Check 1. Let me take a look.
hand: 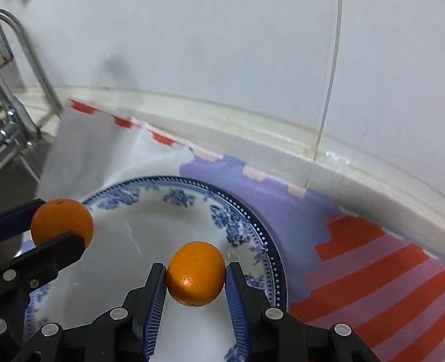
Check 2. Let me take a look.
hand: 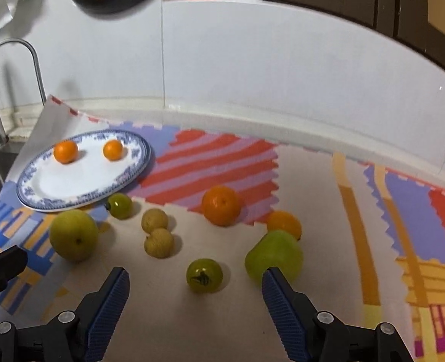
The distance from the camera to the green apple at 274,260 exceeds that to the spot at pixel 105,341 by 10 centimetres.
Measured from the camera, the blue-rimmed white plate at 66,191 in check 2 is 27 centimetres away.
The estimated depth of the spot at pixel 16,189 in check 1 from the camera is 28 centimetres.
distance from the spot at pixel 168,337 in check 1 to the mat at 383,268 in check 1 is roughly 18 centimetres
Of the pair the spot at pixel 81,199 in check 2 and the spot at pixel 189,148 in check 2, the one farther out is the spot at pixel 189,148 in check 2.
